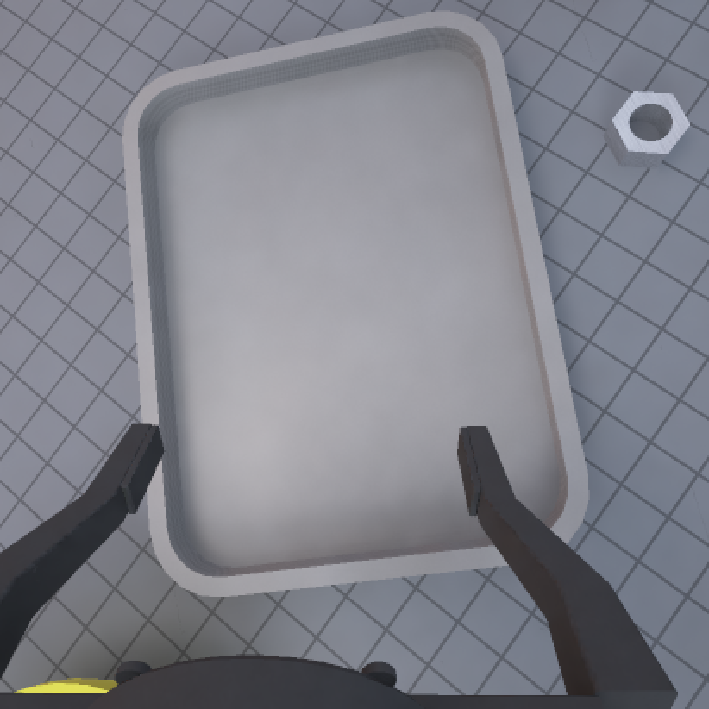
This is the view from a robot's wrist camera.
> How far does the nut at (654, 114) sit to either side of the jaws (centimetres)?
13.4 centimetres to the right, approximately.
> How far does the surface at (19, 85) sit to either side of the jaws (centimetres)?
16.3 centimetres to the left, approximately.
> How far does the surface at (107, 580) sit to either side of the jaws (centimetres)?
9.6 centimetres to the left, approximately.
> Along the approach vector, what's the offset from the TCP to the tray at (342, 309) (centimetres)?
Approx. 9.5 centimetres.
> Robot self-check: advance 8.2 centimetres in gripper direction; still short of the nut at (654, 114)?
Yes
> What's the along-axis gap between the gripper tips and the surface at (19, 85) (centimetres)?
The surface at (19, 85): 19.4 centimetres.
